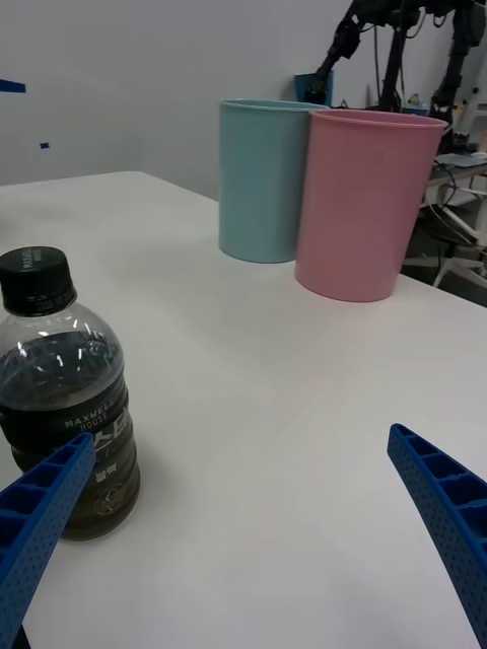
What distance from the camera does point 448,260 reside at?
8.040 ft

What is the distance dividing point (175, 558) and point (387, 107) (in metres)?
1.124

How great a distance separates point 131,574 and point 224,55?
6.540ft

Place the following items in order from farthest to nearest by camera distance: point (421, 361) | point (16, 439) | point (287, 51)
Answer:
point (287, 51)
point (421, 361)
point (16, 439)

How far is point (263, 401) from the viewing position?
371mm

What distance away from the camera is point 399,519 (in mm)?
276

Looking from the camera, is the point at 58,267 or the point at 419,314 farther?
the point at 419,314

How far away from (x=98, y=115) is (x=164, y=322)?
137.1cm

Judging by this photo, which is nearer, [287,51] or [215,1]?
[215,1]

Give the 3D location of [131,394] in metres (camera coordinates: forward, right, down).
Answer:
(0.368, -0.099, 0.062)

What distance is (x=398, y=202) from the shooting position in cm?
46.4

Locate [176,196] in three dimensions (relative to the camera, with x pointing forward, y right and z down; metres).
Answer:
(0.936, -0.148, -0.309)

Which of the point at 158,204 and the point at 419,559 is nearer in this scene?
the point at 419,559

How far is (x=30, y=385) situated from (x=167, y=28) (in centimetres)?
179.2

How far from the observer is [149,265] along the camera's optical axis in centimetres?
60.6

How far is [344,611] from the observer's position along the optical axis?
0.739ft

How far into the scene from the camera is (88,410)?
19.7 centimetres

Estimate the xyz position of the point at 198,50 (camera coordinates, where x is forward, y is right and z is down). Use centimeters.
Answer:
(163.1, -16.9, -115.0)

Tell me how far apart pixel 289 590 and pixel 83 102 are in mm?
1666

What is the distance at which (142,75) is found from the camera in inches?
60.30

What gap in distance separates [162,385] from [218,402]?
5.7cm

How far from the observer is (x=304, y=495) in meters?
0.288

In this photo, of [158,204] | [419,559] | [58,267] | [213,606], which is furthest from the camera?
[158,204]
